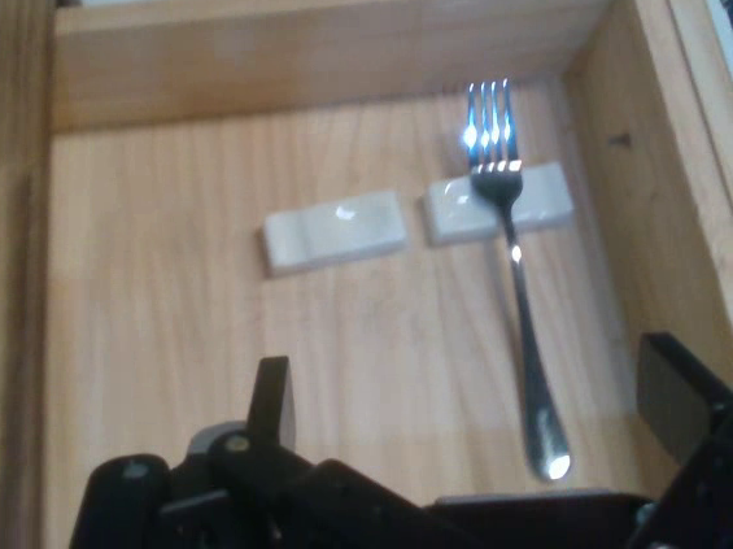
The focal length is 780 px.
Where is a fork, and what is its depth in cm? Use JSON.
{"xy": [494, 162], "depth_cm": 41.9}
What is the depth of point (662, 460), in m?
0.38
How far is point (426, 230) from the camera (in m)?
0.43
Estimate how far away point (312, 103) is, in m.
0.46
